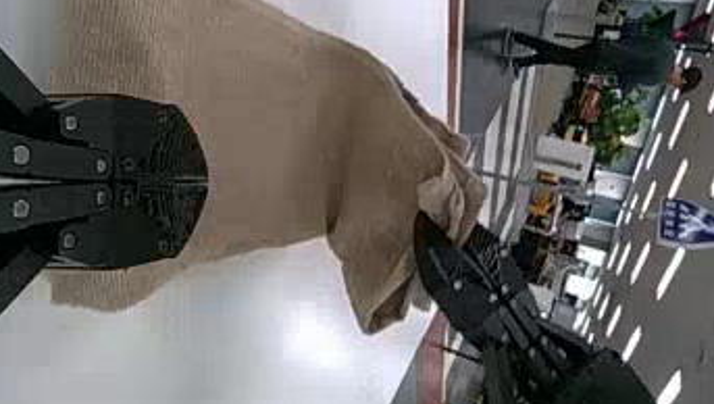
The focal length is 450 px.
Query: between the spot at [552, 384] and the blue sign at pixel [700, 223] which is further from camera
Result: The blue sign at pixel [700, 223].
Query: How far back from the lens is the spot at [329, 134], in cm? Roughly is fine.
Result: Around 34 cm.
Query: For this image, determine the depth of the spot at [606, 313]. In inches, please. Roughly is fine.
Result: Around 357 in.
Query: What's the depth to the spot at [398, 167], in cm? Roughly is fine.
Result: Around 31 cm.
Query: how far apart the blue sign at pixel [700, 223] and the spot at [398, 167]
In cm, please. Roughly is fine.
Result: Around 345 cm.
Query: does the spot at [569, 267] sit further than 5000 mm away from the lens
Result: Yes.
